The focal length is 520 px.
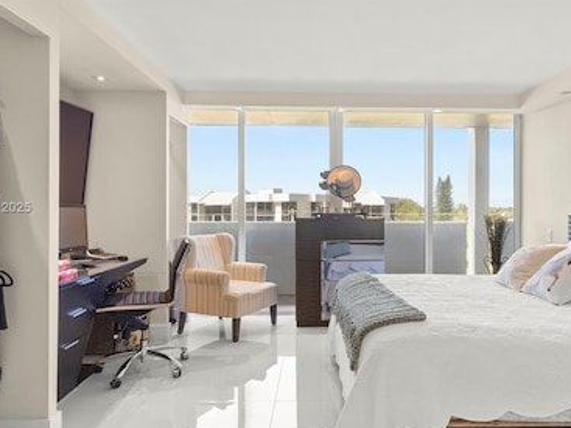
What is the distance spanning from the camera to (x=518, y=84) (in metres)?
5.24

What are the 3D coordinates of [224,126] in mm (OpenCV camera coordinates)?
(-720, -1062, 6354)

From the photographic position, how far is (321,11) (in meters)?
3.32

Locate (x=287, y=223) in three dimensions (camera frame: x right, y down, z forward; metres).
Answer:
(0.04, 0.12, 6.58)

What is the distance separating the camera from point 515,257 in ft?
12.2

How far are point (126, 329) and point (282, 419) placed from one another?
1792 mm

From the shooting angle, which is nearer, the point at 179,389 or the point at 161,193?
the point at 179,389

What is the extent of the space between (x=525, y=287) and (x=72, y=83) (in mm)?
4207

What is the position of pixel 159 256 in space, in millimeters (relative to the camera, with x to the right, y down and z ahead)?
(-1219, 411, 5199)

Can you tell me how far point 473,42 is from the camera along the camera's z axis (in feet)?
12.8

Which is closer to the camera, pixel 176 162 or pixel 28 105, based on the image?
pixel 28 105

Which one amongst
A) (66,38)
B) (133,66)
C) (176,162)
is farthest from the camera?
(176,162)

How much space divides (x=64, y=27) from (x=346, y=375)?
9.02 feet

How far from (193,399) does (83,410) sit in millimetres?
676

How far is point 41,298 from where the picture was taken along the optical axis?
2.83 meters

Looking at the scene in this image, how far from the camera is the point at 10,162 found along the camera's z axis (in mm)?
2797

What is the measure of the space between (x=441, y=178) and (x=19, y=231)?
15.6 ft

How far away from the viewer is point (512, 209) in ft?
20.1

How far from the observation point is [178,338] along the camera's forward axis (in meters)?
5.18

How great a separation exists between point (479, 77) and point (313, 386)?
3362 mm

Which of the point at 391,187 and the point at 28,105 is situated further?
the point at 391,187

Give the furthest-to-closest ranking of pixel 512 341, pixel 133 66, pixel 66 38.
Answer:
pixel 133 66 → pixel 66 38 → pixel 512 341

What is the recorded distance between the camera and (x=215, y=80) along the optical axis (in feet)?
17.6
